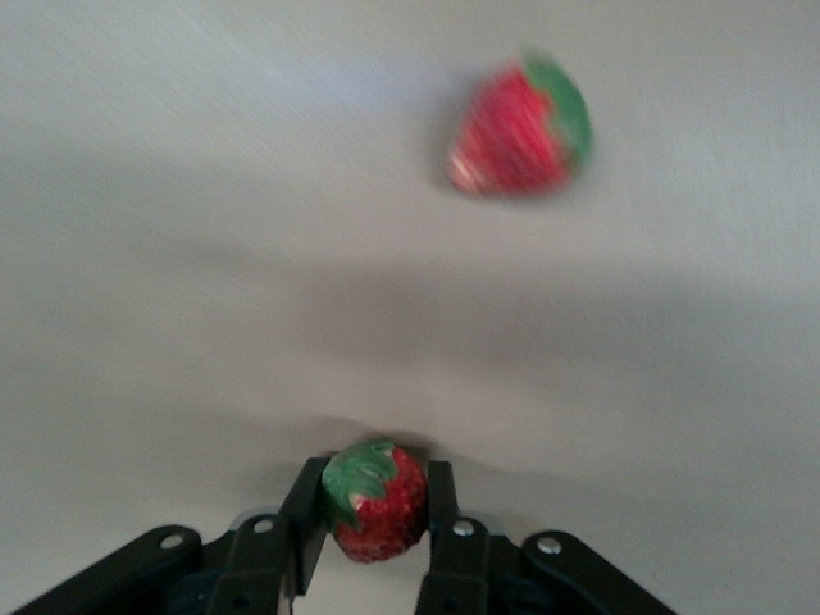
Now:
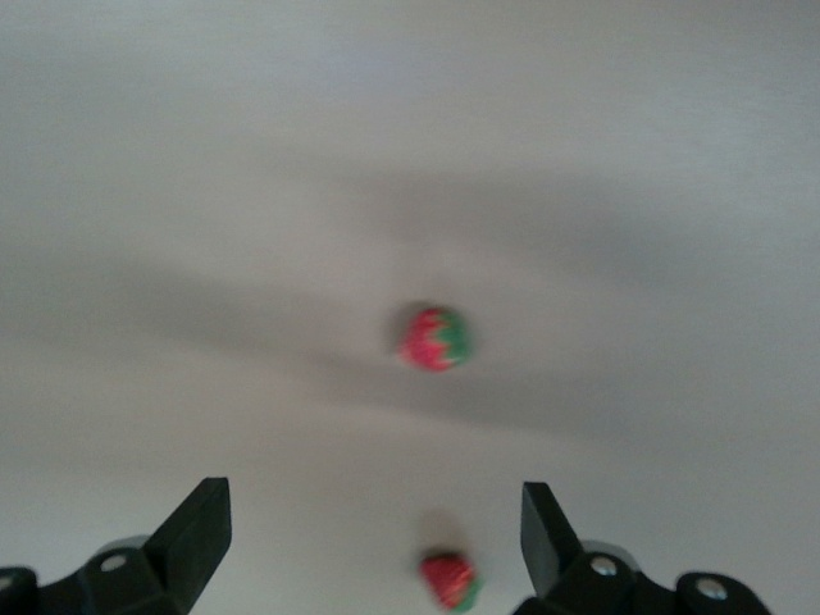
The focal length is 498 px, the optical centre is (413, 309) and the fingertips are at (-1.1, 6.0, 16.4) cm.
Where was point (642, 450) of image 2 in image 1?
out of view
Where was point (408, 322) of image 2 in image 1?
[467, 103]
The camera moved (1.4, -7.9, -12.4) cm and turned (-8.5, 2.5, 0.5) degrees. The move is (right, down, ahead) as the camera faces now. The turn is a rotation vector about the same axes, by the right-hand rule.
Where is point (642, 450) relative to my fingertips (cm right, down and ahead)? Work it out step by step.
Match in image 1: out of view, so can't triangulate
Estimated depth: about 28.6 cm
Right of the camera: about 13.3 cm
Down from the camera: about 8.2 cm
Offset = (right, down, depth) - fingertips = (13.3, 8.2, 28.6) - (-1.1, 6.0, 16.4) = (14.4, 2.2, 12.2) cm
Between the fingers? no
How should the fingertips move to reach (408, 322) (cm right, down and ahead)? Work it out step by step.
Match in image 1: (467, 103)
Lens distortion: small
Without the rotation = (467, 103) rotated by (8.5, -2.5, -0.5) degrees = (446, 11)
Shift in y = 11 - 322 = -311 px
Pixels from centre = 11 - 309 = -298 px
Depth = (focal length * move down - pixels from centre * move ahead) / shift = (498 * (-7.9) - (-298) * (-12.4)) / (-311) = (-3934.2 - 3695.2) / (-311) = -7629.4 / (-311) = 24.5 cm
Right of the camera = (x - centre x) * depth / focal length = (408 - 413) * 24.5 / 498 = -0.2 cm
Down from the camera = (y - centre y) * depth / focal length = (322 - 309) * 24.5 / 498 = 0.6 cm
Offset = (right, down, depth) - fingertips = (-0.2, 0.6, 24.5) - (-1.1, 6.0, 16.4) = (0.9, -5.4, 8.1) cm
Between the fingers? no
